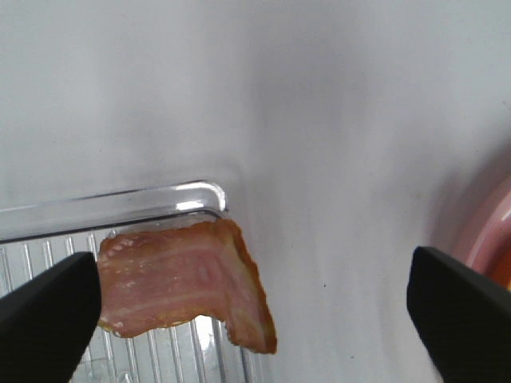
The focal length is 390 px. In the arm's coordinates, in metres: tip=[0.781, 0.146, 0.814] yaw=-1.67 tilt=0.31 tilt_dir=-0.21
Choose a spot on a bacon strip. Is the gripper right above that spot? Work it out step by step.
Bacon strip: pixel (164, 278)
Going straight down, the gripper lands at: (253, 277)
Offset right in the image ≈ -0.039 m
Offset up in the image ≈ -0.023 m
Image right, in the arm's axes = (cos(yaw), sin(yaw)) = (cos(-1.67), sin(-1.67)) = (-0.099, -0.995)
Image up, in the arm's axes = (-sin(yaw), cos(yaw)) = (0.995, -0.099)
Move = offset right × image right + offset up × image up = -0.039 × (-0.099, -0.995) + (-0.023) × (0.995, -0.099) = (-0.019, 0.041) m
Goal = tip + move = (0.781, 0.146) + (-0.019, 0.041) = (0.762, 0.187) m
Distance to move = √((-0.019)² + 0.041²) = 0.045 m
Lined up (within 0.02 m)? 0.045 ≥ 0.02, so no
